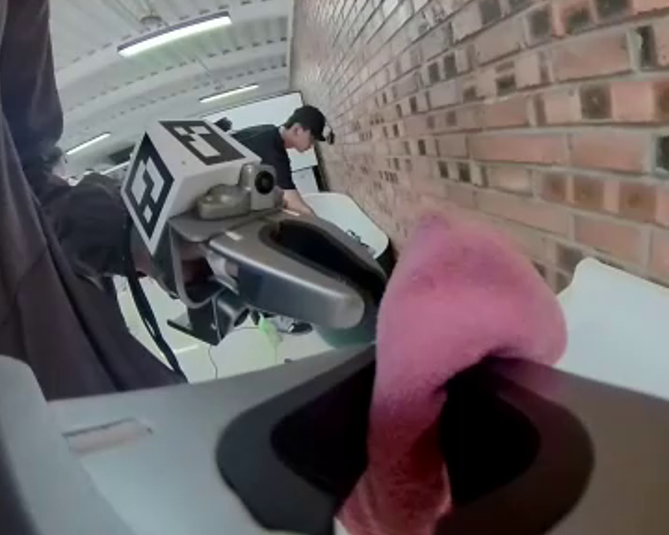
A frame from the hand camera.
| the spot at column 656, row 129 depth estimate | 15 cm. |
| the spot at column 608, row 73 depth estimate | 17 cm. |
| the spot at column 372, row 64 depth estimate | 83 cm. |
